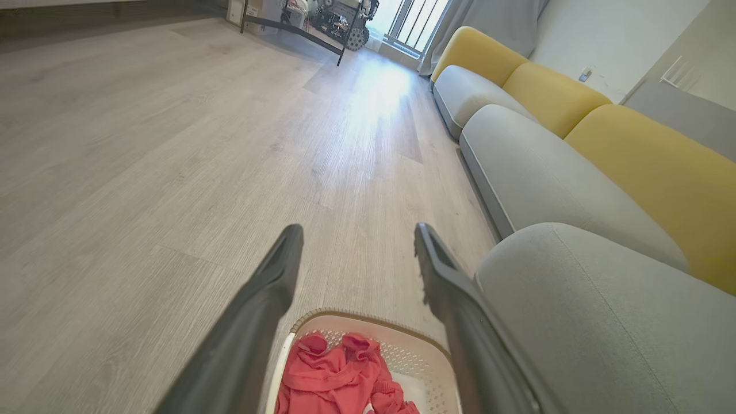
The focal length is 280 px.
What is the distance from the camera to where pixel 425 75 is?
3.369m

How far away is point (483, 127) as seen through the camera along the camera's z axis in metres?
1.538

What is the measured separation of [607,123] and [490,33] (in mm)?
2125

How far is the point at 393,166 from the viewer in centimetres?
129.0

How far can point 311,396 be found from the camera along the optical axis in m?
0.384

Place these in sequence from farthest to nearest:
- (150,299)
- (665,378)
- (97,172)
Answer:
(97,172), (150,299), (665,378)

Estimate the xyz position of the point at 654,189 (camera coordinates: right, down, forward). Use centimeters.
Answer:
(123.3, -3.4, 113.8)

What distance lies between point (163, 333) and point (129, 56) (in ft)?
3.915

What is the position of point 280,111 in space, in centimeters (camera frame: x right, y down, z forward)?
(-37.8, -38.6, 125.1)

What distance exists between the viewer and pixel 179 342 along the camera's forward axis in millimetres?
466

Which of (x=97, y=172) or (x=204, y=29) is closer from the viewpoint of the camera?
(x=97, y=172)

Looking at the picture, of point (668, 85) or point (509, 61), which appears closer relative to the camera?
point (668, 85)

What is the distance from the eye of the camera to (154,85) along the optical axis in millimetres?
1012

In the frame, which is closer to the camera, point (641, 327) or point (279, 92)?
point (641, 327)

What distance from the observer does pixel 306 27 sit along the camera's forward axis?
110.67 inches

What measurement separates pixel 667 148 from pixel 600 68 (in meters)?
1.257

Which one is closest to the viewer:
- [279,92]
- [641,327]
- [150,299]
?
[641,327]

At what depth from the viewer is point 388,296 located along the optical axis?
717 mm

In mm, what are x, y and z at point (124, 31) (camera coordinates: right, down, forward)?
(-1107, -765, 1232)

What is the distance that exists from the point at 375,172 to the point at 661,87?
72.85 inches

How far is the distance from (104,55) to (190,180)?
30.82 inches

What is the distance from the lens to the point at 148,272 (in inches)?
20.87

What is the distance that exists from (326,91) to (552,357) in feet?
5.314
